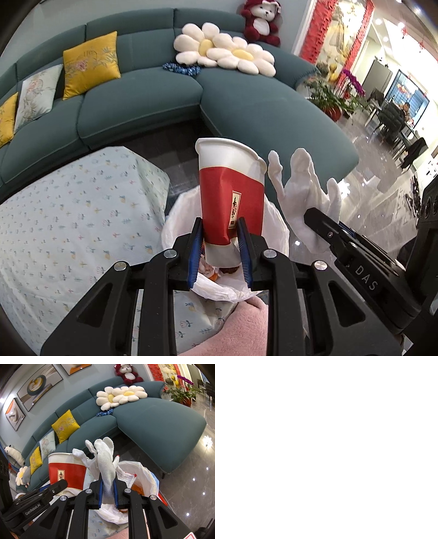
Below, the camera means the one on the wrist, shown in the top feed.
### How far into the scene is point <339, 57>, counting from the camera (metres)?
1.388 m

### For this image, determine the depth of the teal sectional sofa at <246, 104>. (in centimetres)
72.4 cm

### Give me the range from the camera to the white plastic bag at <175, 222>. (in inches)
11.7 in

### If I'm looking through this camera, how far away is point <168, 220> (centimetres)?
29.4 cm

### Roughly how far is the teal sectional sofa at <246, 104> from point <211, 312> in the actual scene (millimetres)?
781 mm

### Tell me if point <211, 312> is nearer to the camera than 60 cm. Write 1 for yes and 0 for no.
1

